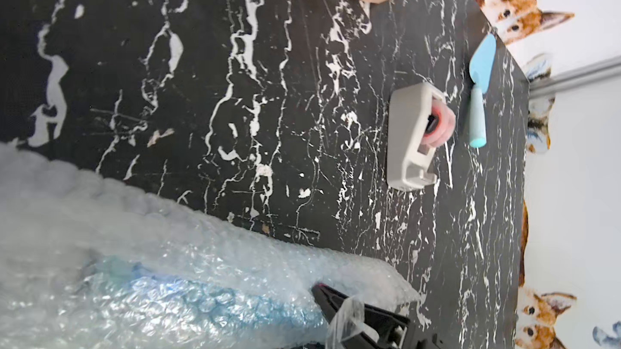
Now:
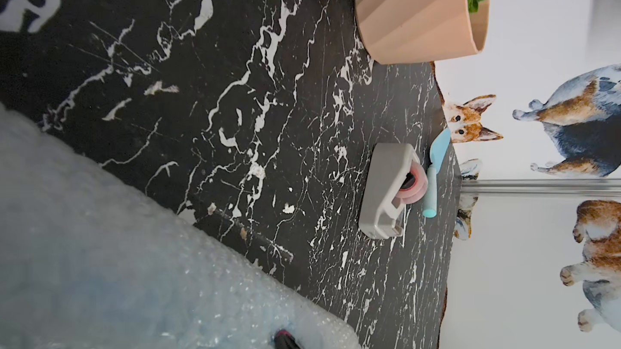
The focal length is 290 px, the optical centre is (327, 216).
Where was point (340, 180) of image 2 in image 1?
[356, 146]
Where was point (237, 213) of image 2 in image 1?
[254, 214]
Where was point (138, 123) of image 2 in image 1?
[150, 172]
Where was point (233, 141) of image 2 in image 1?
[233, 153]
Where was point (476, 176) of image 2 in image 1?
[548, 73]
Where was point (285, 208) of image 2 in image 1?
[300, 194]
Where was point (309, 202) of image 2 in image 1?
[325, 179]
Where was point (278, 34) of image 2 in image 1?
[250, 33]
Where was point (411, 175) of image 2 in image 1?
[434, 116]
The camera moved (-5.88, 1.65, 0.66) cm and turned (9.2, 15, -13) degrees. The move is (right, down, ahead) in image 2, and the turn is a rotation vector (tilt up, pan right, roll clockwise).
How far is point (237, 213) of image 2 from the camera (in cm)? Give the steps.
In image 1: (254, 214)
Lens distortion: small
With the camera's turn undone = (254, 214) rotated by (-9.2, -15, 13) degrees = (162, 235)
Parallax in x = 162 - 237 = -75 px
Pixels from centre = 162 - 327 = -165 px
Depth = (focal length * move right - pixels from centre * move ahead) / parallax = (290 * (-5.88) - (-165) * 0.66) / (-75) = (-1705.2 - (-108.9)) / (-75) = -1596.3 / (-75) = 21.3 cm
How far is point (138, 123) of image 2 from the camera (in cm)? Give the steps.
In image 1: (150, 172)
Lens distortion: small
With the camera's turn undone = (150, 172) rotated by (-9.2, -15, 13) degrees = (44, 158)
Parallax in x = 44 - 138 = -94 px
Pixels from centre = 44 - 327 = -283 px
Depth = (focal length * move right - pixels from centre * move ahead) / parallax = (290 * (-5.88) - (-283) * 0.66) / (-94) = (-1705.2 - (-186.78)) / (-94) = -1518.42 / (-94) = 16.2 cm
